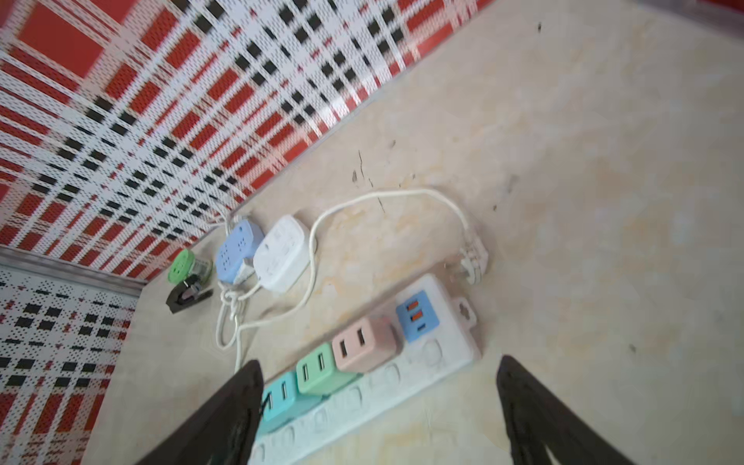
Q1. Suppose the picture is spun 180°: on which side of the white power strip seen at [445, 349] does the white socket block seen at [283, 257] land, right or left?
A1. Right.

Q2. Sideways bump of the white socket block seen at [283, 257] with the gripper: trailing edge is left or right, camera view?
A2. Right.

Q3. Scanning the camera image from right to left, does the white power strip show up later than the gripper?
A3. No.

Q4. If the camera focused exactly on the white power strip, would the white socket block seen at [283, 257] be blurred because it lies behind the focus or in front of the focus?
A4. Behind the focus.

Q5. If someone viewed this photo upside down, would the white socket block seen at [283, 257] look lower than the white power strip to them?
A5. Yes.

